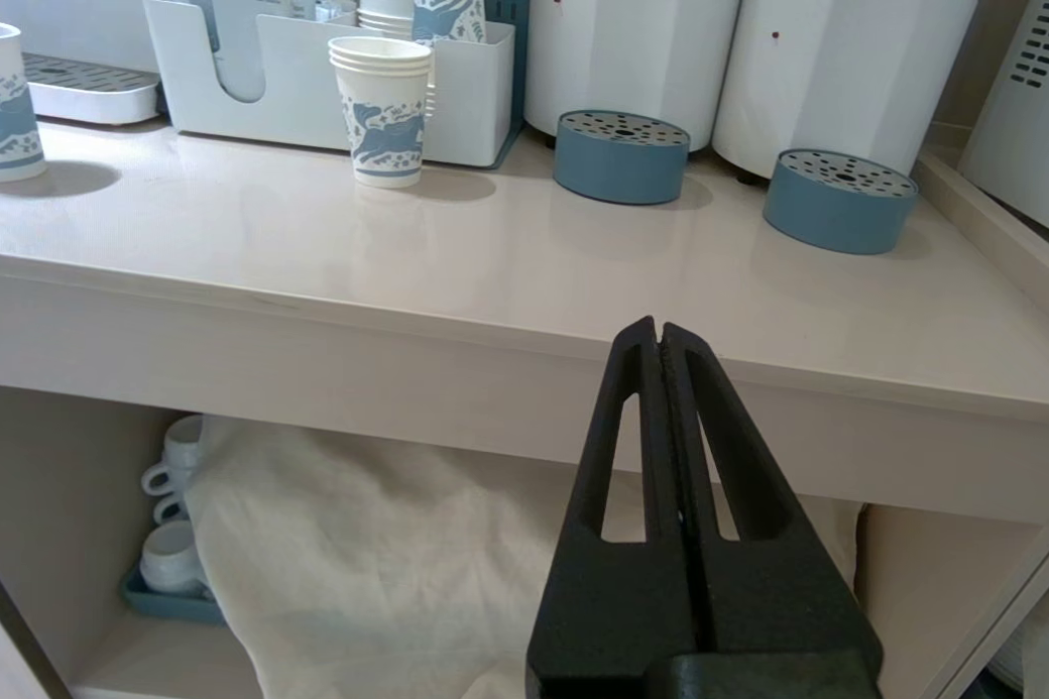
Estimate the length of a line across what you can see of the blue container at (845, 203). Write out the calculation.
True size ~ 11.3 cm
Edges: (770, 185), (906, 219)
Size in pixels = sqrt((906 - 770)**2 + (219 - 185)**2) = 140 px
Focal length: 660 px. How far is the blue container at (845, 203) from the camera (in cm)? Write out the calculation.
Distance from the camera = focal length * true size / size in pixels = 660 * 11.3 / 140 = 53.3 cm
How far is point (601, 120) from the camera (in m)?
0.608
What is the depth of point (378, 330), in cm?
38.5
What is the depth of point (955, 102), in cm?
85.8
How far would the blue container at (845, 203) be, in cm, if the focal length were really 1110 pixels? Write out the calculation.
Distance from the camera = focal length * true size / size in pixels = 1110 * 11.3 / 140 = 89.6 cm
